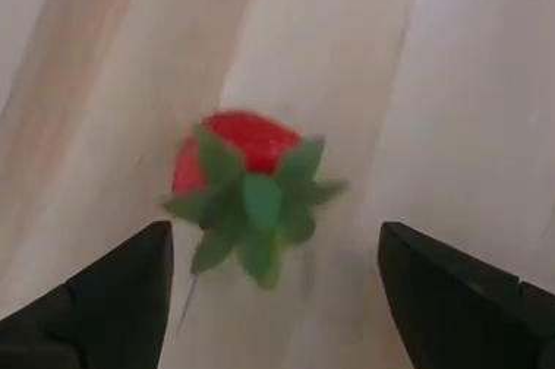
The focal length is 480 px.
Q: lateral offset of the green leafy cap at (245, 185) from the end effector's fingertips. -> left: 1 centimetre
